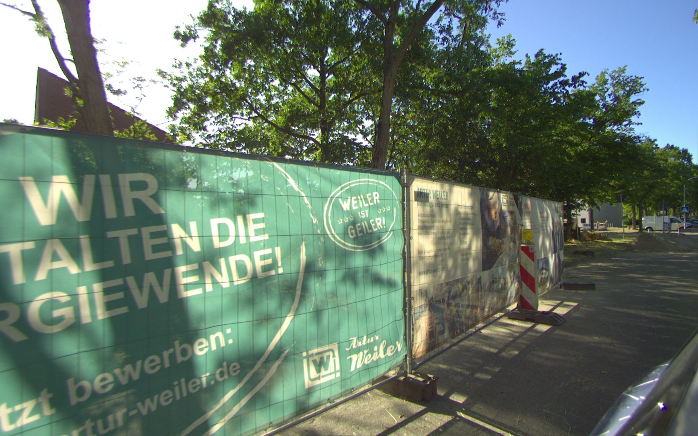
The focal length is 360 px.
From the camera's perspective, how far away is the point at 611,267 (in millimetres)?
11625

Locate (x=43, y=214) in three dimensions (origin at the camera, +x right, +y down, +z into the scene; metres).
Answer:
(-1.41, 0.00, 1.70)

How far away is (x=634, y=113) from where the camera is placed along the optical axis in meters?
19.9

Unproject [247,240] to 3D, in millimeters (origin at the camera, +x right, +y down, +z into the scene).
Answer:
(-632, 169, 2350)

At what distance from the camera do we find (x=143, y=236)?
6.39 feet

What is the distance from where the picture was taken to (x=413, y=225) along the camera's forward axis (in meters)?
3.48

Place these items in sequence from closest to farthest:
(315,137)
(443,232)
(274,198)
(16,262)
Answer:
(16,262)
(274,198)
(443,232)
(315,137)

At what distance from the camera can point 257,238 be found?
2.39 meters

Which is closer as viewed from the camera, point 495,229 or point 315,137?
point 495,229

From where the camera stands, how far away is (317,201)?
2733 mm

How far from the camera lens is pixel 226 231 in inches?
89.3

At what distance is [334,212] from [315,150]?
1144 centimetres

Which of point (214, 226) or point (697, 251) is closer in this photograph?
point (214, 226)

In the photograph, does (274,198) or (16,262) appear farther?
(274,198)

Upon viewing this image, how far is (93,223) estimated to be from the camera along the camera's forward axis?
1.82 metres

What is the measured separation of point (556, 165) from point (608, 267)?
5.85 metres

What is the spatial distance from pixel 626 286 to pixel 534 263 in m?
4.31

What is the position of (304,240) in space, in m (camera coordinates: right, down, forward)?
(-0.29, 0.18, 2.61)

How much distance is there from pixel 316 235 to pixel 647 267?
510 inches

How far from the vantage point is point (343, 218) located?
287 centimetres

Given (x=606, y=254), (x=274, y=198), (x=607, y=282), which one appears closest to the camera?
(x=274, y=198)

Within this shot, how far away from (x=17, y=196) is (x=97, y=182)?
0.31 meters

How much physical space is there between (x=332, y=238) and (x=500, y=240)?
3.24 metres
